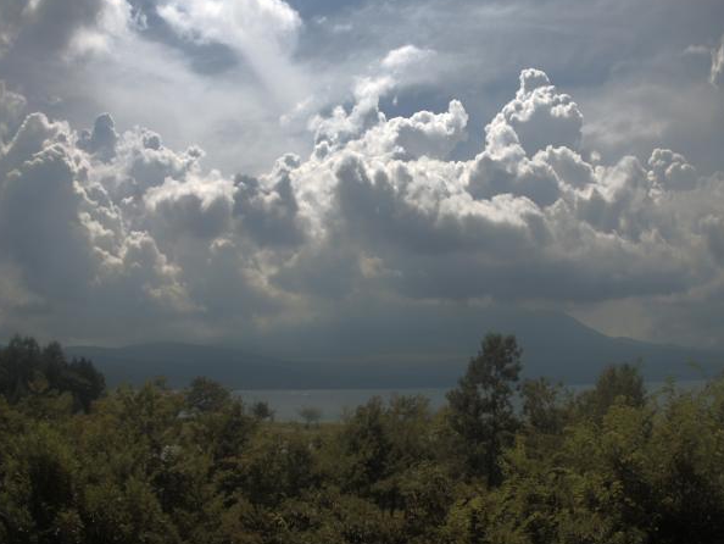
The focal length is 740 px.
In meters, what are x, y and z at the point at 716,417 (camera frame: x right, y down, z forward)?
(6.25, 2.57, 13.10)

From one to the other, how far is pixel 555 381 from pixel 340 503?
3284 cm

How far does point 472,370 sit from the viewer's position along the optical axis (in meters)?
42.5

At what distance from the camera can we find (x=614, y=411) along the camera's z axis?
13.4m

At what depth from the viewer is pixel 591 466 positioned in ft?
41.0

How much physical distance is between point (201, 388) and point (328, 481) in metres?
34.1

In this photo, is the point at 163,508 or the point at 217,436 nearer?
the point at 163,508

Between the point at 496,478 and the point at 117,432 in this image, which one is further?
the point at 496,478

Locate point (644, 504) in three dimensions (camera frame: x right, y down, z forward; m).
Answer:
(4.36, 3.59, 11.45)

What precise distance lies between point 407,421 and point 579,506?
21.1 meters

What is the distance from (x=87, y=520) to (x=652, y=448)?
34.8 ft

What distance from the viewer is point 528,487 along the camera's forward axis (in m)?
13.5

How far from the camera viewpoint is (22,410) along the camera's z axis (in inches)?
1390

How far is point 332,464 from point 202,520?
670 cm

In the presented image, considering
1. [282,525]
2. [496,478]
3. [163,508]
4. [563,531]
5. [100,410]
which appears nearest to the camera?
[563,531]

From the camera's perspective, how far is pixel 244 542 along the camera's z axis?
14.4 metres

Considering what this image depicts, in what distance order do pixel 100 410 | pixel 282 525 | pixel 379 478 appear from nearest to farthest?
pixel 282 525 < pixel 379 478 < pixel 100 410

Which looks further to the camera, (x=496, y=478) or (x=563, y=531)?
(x=496, y=478)

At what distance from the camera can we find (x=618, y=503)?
452 inches

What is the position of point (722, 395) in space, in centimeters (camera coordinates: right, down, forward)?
(622, 214, 1282)

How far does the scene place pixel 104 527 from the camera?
14.4 metres

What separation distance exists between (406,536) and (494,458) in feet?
88.6

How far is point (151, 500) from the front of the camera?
15.2 meters
